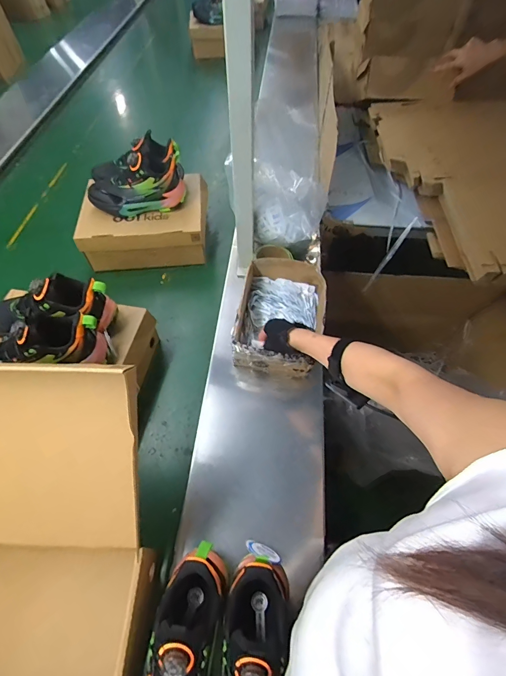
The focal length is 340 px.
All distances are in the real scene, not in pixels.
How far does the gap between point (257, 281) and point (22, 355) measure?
1.572 ft

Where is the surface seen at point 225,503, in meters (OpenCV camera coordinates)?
(-0.048, 0.281, 0.584)

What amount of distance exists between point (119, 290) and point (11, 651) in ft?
2.277

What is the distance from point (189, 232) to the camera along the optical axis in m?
0.827

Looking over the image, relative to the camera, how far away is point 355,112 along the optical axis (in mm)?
1270

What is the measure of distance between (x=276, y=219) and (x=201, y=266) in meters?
0.261

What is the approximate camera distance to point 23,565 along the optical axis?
1.824ft

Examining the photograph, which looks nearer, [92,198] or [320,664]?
[320,664]

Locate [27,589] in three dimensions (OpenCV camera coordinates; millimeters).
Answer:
(-360, 400, 546)

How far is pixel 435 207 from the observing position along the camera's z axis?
0.938m

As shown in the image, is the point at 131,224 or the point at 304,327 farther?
the point at 131,224

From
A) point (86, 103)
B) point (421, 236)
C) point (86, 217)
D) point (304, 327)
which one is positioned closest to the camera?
point (304, 327)

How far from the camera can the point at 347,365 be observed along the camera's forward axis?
496 millimetres

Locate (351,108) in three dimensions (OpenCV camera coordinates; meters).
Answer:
(0.382, -0.895, 1.334)

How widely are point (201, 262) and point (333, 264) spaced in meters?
0.437

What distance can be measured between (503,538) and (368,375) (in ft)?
0.982

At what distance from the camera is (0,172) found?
1141 mm

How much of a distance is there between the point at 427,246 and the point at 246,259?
1.633ft

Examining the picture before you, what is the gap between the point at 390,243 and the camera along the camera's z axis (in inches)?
37.08

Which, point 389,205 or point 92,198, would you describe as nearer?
point 92,198

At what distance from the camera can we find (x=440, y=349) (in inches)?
54.98

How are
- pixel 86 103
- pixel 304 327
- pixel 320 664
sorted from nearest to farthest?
pixel 320 664 → pixel 304 327 → pixel 86 103

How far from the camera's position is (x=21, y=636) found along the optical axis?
523 mm
